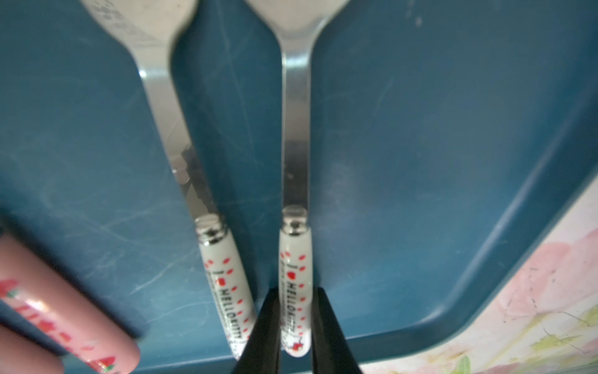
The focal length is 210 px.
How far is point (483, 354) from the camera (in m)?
0.193
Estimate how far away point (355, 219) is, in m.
0.074
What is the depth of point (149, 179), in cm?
5.7
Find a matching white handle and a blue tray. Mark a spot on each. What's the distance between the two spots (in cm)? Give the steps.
Matching white handle: at (296, 265), depth ≈ 7.3 cm
Blue tray: at (455, 98), depth ≈ 5.6 cm
Offset in the image plane ≈ 6.4 cm
Depth offset = 7.3 - 5.6 = 1.7 cm
Total distance = √(offset in the image plane² + depth offset²) = √(6.4² + 1.7²) = 6.6 cm
